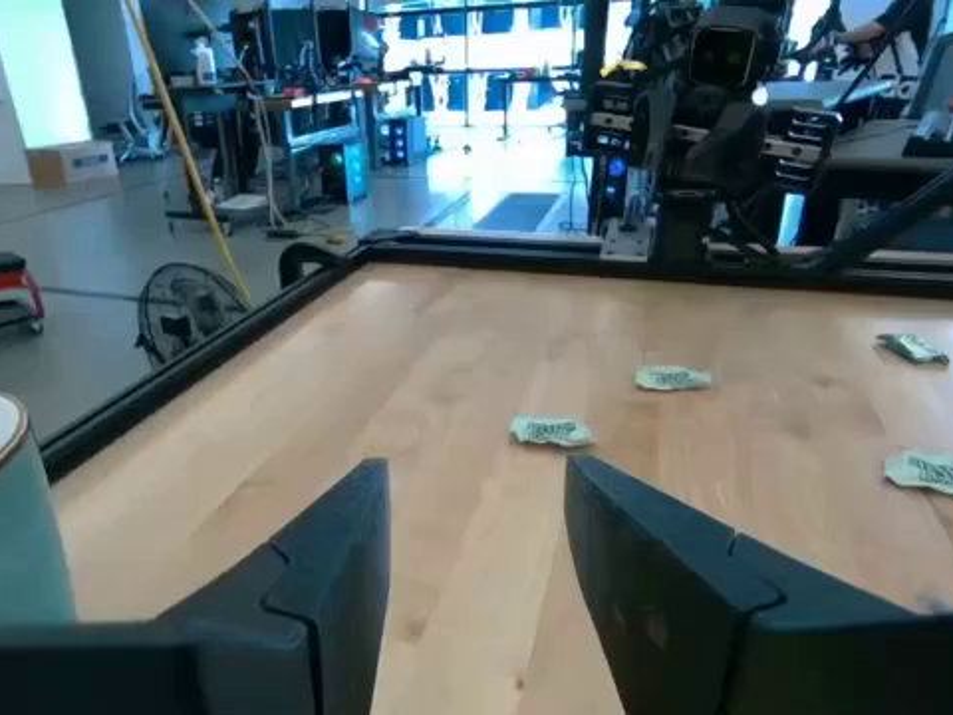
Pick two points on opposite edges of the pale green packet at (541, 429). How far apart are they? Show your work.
Real size ≈ 5.1 cm
Edges: (510, 426), (591, 435)
Size in the image = √((591 - 510)² + (435 - 426)²) = 81 px
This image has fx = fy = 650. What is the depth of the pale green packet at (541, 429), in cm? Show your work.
Depth = focal length · real size / size in the image = 650 · 5.1 / 81 = 40.9 cm
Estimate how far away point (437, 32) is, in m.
4.450
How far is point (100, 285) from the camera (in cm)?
349.8
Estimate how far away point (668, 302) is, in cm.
61.7
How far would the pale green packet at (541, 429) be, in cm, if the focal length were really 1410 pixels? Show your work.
Depth = focal length · real size / size in the image = 1410 · 5.1 / 81 = 88.8 cm
